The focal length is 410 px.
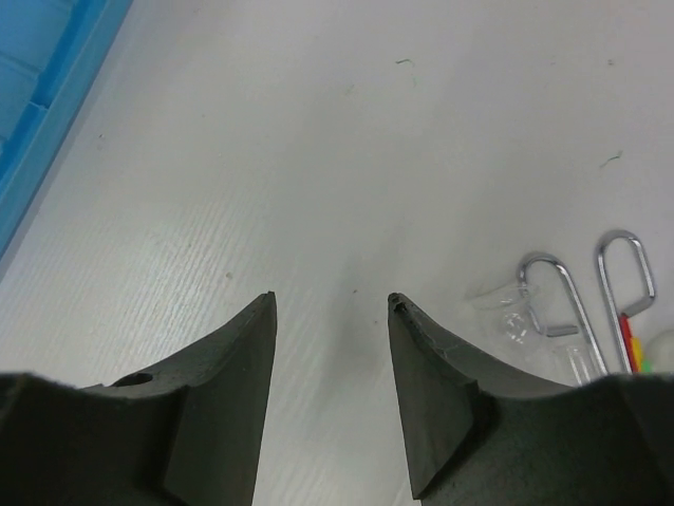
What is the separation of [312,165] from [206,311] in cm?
10.0

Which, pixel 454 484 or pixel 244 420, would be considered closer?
pixel 454 484

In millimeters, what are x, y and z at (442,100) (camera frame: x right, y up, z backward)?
(61, 88, -239)

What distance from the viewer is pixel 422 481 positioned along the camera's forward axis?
0.315 ft

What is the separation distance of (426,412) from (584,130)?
22.7 cm

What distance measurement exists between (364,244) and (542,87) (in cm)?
14.2

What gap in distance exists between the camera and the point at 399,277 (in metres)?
0.232

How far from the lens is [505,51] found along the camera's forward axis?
0.798 ft

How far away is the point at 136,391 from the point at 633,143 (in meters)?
0.289

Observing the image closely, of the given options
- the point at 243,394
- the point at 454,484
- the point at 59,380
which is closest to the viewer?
the point at 454,484

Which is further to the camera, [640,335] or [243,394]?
[640,335]

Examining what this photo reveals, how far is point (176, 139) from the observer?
23.0 cm

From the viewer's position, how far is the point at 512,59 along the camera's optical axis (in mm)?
243

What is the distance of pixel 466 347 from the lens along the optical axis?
9.4cm

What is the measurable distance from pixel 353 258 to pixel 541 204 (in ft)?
0.375

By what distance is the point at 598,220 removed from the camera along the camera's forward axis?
240 mm

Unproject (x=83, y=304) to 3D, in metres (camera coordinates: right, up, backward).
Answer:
(-0.137, -0.028, -0.221)

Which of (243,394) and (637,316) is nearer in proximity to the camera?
(243,394)

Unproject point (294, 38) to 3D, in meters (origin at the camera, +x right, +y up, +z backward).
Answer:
(-0.025, 0.124, -0.237)

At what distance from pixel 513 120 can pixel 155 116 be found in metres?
0.206

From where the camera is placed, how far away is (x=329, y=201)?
23.2 centimetres

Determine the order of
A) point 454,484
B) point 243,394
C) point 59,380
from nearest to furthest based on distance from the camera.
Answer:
point 454,484
point 243,394
point 59,380

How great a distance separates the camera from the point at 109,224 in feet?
0.738
